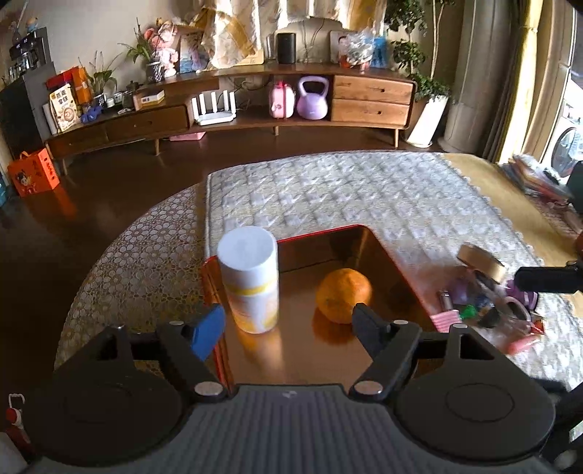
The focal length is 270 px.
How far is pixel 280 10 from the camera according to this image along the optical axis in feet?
3.639

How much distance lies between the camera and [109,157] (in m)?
1.581

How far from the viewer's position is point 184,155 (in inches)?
60.60

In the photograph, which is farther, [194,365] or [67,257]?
[67,257]

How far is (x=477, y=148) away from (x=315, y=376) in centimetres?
196.9

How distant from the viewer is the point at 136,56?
1204 mm

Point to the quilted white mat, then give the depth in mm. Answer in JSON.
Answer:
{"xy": [327, 190], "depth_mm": 437}

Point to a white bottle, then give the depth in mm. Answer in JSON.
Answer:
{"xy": [250, 277], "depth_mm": 187}

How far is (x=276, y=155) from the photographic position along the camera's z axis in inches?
59.12

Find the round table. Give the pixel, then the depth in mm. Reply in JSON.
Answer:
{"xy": [146, 248], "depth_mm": 353}

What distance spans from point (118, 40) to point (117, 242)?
5.899 ft

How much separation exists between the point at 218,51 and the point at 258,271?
1.640 meters

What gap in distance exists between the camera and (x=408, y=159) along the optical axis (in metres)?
0.525

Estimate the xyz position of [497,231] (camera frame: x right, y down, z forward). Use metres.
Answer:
(0.364, -0.021, 0.374)

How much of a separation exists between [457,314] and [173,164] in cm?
159.0

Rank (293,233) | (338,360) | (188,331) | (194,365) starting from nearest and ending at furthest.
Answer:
1. (194,365)
2. (188,331)
3. (338,360)
4. (293,233)

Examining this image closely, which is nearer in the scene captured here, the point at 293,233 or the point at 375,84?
the point at 293,233

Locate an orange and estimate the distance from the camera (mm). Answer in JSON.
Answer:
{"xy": [342, 295], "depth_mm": 234}

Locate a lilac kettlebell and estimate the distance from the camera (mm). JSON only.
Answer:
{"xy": [313, 98], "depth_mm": 1389}

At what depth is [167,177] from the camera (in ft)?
4.536

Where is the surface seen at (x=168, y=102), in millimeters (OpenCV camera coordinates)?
(-703, -826, 1335)

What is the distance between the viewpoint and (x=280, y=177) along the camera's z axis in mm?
440

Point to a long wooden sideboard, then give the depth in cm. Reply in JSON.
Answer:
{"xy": [367, 98], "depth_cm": 137.6}
